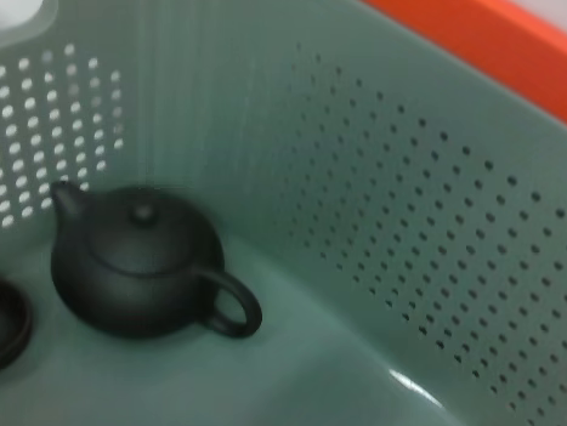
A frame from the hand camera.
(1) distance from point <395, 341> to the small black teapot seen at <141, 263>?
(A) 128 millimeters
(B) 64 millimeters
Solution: (A) 128 millimeters
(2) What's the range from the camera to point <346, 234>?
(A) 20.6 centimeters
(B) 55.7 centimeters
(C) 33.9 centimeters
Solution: (C) 33.9 centimeters
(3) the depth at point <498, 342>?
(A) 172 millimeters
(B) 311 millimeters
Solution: (B) 311 millimeters
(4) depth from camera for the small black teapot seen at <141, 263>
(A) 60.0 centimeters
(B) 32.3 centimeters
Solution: (B) 32.3 centimeters
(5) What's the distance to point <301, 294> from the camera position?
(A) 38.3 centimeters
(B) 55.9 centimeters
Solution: (A) 38.3 centimeters
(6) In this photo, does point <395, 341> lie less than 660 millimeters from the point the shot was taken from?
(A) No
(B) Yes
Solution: (B) Yes
